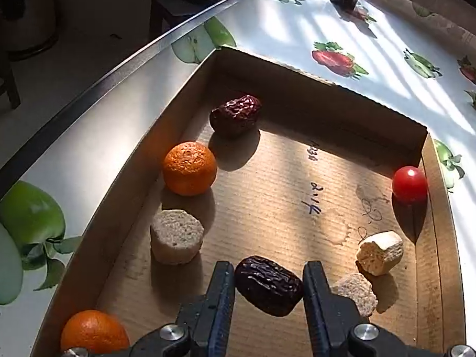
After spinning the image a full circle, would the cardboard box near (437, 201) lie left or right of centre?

right

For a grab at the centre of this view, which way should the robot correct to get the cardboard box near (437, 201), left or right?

right

